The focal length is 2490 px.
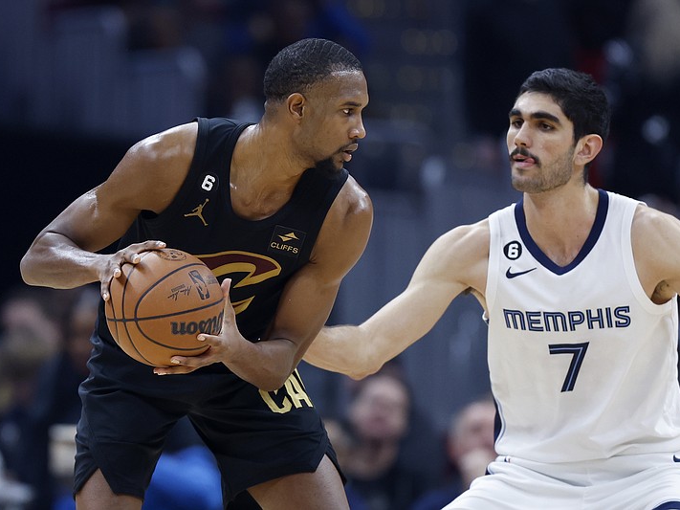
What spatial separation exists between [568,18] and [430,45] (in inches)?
132

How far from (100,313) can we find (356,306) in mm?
9283

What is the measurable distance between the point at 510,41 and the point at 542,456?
10416mm

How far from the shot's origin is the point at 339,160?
31.1ft

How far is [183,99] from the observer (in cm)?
2001

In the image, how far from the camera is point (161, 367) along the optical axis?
8.74 meters

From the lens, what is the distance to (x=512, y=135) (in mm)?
10472

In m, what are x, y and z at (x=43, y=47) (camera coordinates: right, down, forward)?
(-2.45, -1.72, 20.62)

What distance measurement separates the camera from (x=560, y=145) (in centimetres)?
1034

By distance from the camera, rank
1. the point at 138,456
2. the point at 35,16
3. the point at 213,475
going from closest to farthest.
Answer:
the point at 138,456, the point at 213,475, the point at 35,16

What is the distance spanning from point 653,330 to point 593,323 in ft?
0.87

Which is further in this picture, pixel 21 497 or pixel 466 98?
pixel 466 98

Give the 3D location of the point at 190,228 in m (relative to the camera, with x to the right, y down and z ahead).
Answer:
(-0.57, -0.10, 9.51)

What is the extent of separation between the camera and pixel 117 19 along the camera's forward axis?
68.7 ft

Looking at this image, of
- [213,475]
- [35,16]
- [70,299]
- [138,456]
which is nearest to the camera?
[138,456]

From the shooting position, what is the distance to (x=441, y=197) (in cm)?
1964

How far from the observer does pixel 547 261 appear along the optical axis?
1037 cm

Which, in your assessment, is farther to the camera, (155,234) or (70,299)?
(70,299)

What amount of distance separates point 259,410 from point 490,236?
1.45 meters

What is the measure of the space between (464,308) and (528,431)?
9.11 metres

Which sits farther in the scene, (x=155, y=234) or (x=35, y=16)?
(x=35, y=16)

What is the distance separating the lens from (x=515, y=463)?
10.3 m

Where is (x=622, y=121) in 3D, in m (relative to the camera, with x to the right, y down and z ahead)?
(2.21, -1.05, 19.50)
